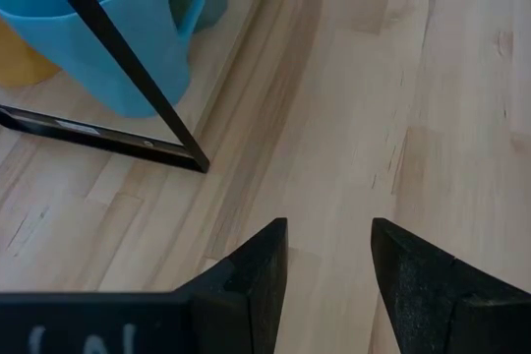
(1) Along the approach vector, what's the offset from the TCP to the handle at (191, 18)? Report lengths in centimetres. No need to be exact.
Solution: 17 centimetres
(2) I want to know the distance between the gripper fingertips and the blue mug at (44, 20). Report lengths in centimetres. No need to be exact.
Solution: 18 centimetres
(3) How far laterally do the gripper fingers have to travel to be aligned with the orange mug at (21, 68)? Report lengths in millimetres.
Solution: 234 millimetres to the left
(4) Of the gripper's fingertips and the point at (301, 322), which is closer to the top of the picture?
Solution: The gripper's fingertips
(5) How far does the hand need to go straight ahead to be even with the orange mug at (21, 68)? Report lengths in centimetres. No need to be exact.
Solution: 16 centimetres
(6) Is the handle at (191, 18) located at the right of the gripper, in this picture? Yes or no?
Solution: No
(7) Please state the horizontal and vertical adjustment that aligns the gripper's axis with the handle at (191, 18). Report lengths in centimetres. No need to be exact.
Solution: 10 centimetres to the left / 9 centimetres up
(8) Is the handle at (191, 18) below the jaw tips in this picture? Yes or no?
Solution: No
